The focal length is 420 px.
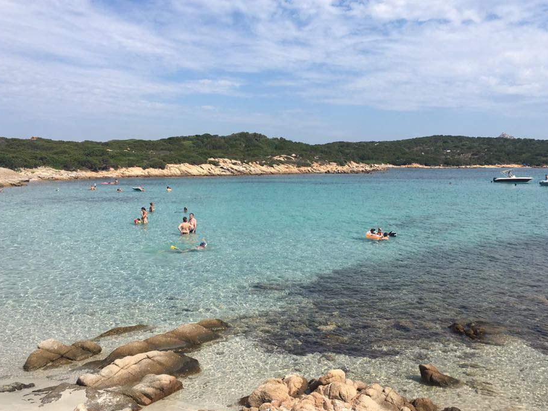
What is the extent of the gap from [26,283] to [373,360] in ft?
42.0

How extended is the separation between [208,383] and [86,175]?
80157 millimetres

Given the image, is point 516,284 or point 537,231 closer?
point 516,284

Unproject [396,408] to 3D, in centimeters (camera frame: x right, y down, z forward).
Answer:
(212, 349, 719)

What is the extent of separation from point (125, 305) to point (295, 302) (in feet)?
17.6

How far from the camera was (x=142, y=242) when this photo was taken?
23.5m

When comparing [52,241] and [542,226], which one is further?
[542,226]

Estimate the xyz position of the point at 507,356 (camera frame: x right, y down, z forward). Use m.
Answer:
(5.43, 3.51, 9.63)

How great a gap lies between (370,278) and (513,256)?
8068 mm

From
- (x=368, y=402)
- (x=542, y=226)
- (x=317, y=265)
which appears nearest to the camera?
(x=368, y=402)

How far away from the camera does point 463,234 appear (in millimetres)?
25220

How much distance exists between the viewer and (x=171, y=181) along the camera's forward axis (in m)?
76.6

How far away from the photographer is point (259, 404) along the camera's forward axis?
739 cm

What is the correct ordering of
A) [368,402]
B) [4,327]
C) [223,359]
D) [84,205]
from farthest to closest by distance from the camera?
[84,205] → [4,327] → [223,359] → [368,402]

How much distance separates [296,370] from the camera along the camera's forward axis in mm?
9144

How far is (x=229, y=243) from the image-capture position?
75.8 feet

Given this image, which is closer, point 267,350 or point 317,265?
point 267,350

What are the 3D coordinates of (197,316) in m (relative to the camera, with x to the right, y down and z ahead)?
(-2.25, 3.29, 12.49)

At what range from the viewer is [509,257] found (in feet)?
62.9

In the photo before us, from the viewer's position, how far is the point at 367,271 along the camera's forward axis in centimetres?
1724

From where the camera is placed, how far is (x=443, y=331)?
437 inches

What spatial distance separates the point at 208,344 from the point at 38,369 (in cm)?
369

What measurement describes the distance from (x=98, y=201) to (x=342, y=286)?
3606 cm
